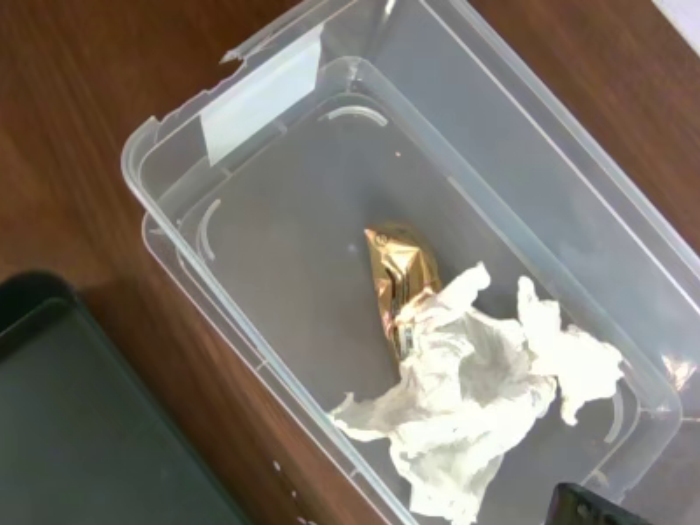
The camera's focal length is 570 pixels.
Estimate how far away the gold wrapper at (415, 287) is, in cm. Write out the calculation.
Real size ≈ 4.0 cm
Edge pixels: (376, 296), (439, 282)
Size in pixels = √((439 − 376)² + (296 − 282)²) = 65 px
Depth = focal length × real size / size in pixels = 570 × 4.0 / 65 = 35.1 cm
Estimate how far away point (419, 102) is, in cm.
36.3
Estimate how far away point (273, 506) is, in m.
0.341
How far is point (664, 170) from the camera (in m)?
0.389
